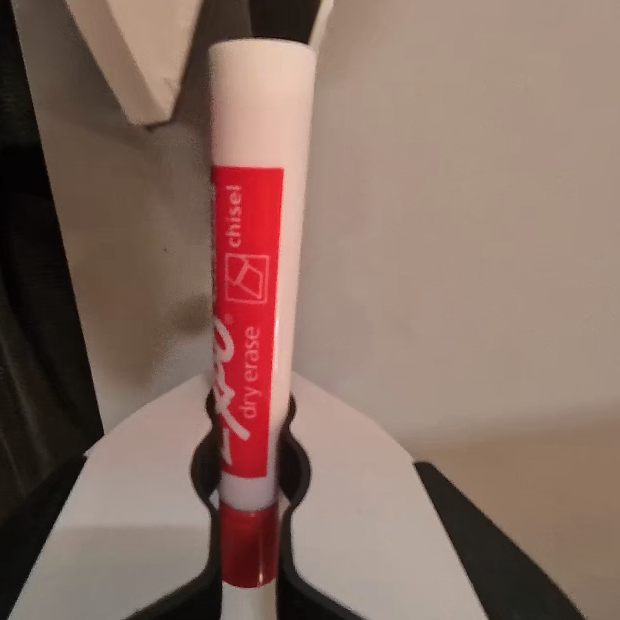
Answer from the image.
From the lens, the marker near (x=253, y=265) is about 3.8 inches away.
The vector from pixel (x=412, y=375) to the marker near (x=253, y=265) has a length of 3.8 inches.
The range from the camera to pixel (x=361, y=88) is 6.4 inches.
